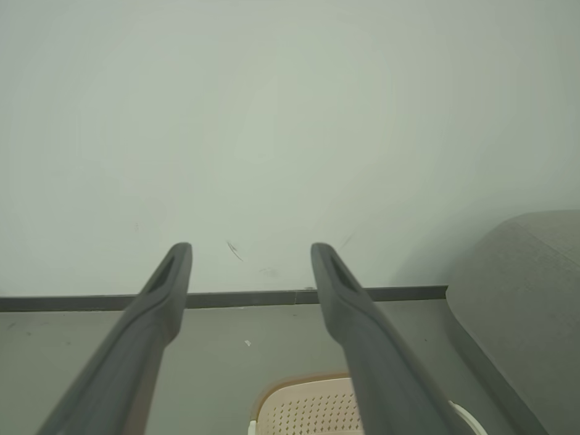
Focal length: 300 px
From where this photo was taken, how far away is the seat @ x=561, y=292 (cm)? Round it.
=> 47 cm.
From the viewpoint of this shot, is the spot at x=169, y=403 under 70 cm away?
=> Yes.
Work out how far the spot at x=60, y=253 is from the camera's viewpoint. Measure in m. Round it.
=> 0.56 m.
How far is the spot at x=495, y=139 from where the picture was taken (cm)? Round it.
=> 60 cm.
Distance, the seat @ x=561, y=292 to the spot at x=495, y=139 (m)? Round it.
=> 0.29 m.
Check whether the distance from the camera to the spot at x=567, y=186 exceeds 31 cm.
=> Yes.
